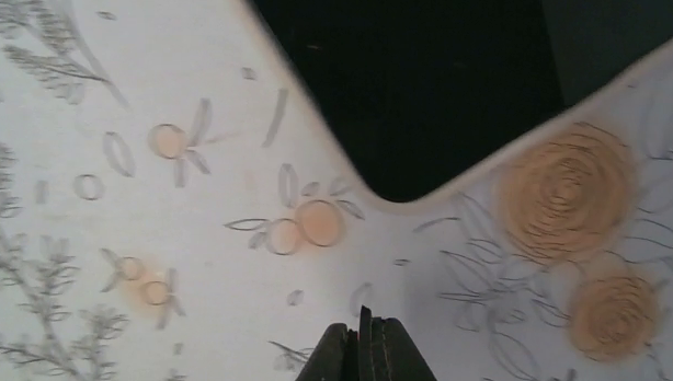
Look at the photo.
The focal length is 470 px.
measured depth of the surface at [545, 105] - 10.7 centimeters
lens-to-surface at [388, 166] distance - 11.2 centimeters
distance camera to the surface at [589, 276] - 12.8 centimeters
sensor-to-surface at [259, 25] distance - 11.0 centimeters
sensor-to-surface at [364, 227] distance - 12.2 centimeters
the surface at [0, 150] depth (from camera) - 11.5 centimeters
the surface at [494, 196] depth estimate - 12.2 centimeters
